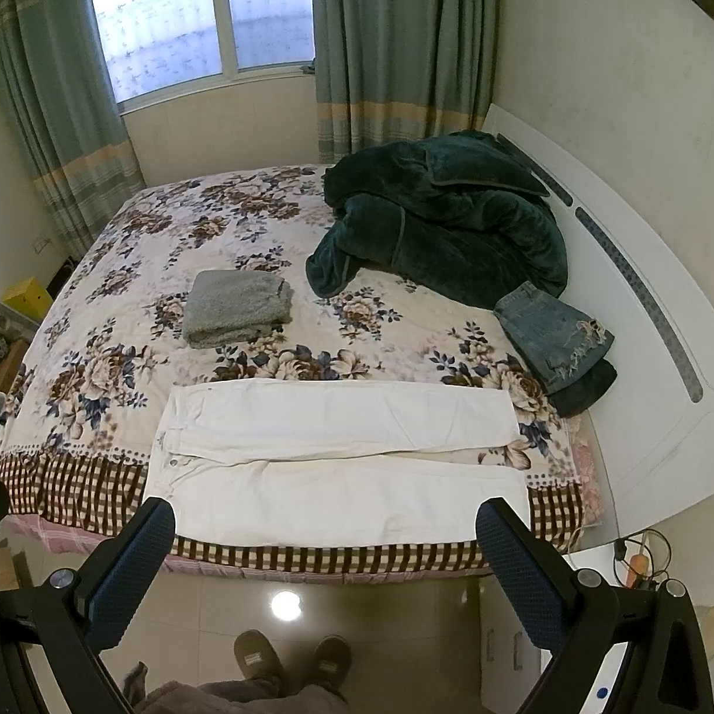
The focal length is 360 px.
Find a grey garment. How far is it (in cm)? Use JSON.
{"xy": [228, 307], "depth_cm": 90.3}
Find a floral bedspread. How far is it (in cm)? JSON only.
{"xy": [69, 449], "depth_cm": 77.6}
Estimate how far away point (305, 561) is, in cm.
66.1
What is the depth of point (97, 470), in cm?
74.5
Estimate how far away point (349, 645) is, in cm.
91.3
